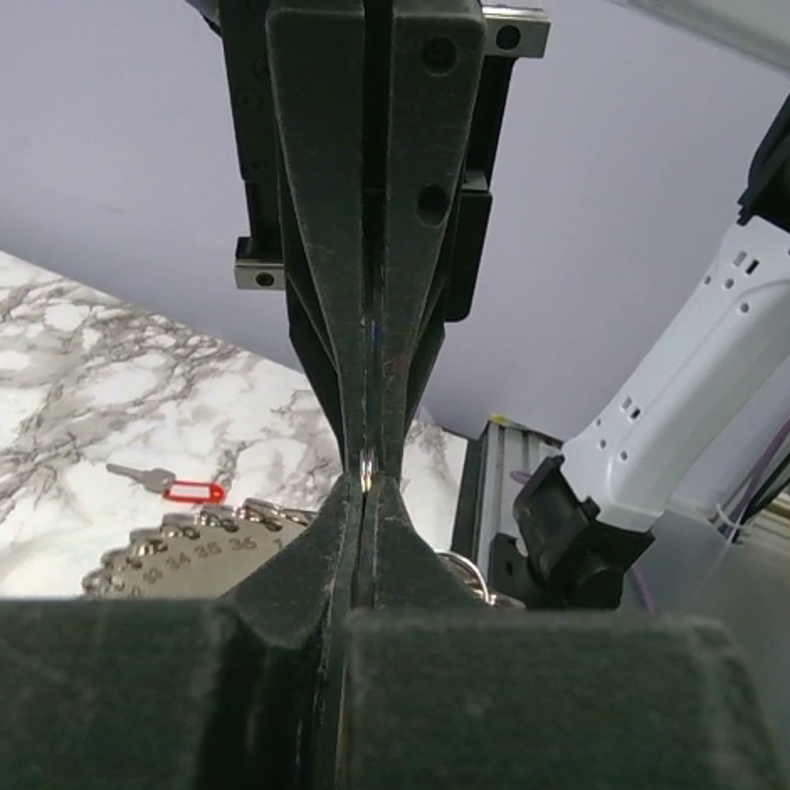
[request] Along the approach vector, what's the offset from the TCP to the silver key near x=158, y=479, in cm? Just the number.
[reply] 21.1
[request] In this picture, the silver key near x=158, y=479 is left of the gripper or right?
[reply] left
